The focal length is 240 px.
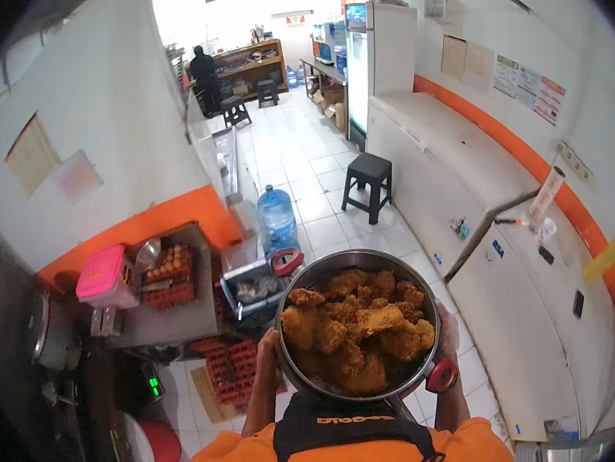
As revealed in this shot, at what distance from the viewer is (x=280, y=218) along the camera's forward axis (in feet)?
6.01

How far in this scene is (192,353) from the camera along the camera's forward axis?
1172 millimetres

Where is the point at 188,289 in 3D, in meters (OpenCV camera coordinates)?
(-0.595, 0.291, 1.043)

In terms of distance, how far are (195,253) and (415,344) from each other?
1125mm

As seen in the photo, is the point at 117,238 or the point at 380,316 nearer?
the point at 380,316

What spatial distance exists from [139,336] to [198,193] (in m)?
0.98

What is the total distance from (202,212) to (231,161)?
471 mm

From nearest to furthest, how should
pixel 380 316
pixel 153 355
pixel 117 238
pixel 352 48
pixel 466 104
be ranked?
pixel 380 316 < pixel 117 238 < pixel 153 355 < pixel 466 104 < pixel 352 48

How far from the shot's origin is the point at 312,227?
81.93 inches

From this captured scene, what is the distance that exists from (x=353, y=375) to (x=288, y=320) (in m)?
0.18

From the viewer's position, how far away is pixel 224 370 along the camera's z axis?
98.8 cm

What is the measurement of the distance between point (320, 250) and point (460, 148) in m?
1.30

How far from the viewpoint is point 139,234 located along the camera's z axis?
999 millimetres

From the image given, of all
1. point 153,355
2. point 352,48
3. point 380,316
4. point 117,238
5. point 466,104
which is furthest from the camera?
point 352,48

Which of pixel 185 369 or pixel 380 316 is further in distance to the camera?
pixel 185 369

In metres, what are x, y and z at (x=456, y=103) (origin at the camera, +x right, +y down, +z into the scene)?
(1.275, -1.111, 1.509)

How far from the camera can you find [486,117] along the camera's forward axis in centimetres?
122.9

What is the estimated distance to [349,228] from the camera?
2.04 metres

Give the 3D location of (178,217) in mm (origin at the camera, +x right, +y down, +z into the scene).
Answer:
(-655, -68, 1065)

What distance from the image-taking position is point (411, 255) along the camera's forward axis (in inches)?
68.89

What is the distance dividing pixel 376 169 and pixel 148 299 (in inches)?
71.13

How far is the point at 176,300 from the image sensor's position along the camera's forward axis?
102.5 cm

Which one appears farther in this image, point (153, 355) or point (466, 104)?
point (466, 104)
